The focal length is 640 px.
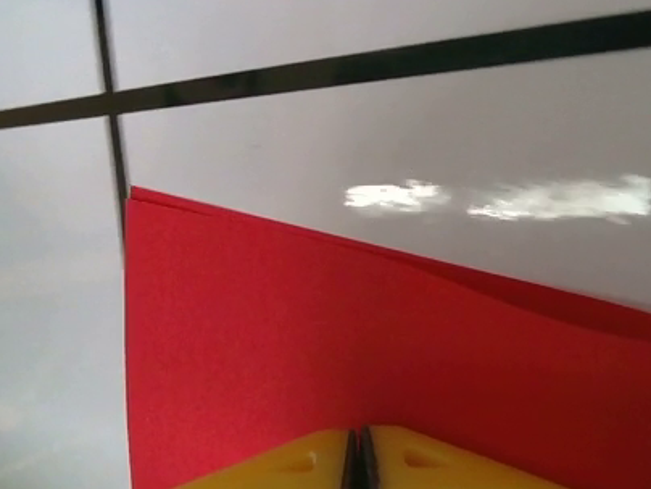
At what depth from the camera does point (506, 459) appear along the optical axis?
83 millimetres

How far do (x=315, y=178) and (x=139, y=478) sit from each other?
7.6 cm

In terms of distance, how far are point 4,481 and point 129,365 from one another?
68 millimetres

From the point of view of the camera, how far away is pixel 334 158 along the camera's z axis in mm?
89

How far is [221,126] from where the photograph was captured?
10.0cm

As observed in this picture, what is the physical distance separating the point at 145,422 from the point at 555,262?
87 millimetres

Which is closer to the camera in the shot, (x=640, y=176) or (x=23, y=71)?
(x=640, y=176)

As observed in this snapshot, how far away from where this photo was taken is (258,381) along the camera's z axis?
0.357ft

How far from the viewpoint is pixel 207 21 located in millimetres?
98

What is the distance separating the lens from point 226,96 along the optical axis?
0.324ft

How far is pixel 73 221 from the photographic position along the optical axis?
0.417 ft

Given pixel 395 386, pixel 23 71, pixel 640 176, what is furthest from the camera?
pixel 23 71

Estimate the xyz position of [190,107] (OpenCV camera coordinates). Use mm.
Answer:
(-22, -22, 103)

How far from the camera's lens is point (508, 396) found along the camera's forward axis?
8.2cm

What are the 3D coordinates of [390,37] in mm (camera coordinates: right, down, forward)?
(8, -27, 81)

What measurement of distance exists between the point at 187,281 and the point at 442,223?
51mm

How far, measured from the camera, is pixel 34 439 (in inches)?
5.96

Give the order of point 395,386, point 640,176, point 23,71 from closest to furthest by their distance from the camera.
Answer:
point 640,176
point 395,386
point 23,71

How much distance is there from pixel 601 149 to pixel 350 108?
0.033m

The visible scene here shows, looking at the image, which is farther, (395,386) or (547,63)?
(395,386)

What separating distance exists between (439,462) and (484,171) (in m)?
0.036

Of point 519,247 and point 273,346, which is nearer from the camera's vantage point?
point 519,247

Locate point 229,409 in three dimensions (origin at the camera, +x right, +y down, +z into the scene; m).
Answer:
(-0.017, 0.029, 0.114)
